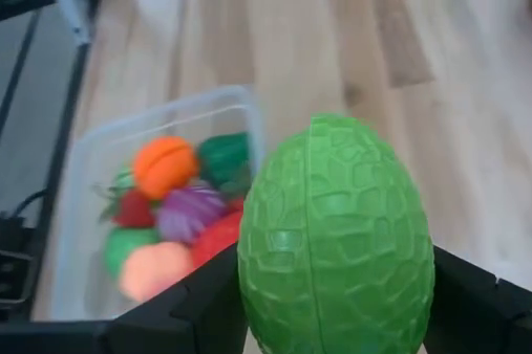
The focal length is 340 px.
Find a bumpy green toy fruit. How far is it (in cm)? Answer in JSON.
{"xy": [337, 251], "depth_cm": 6.8}
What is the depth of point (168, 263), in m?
0.243
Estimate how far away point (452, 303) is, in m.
0.075
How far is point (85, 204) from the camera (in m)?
0.307
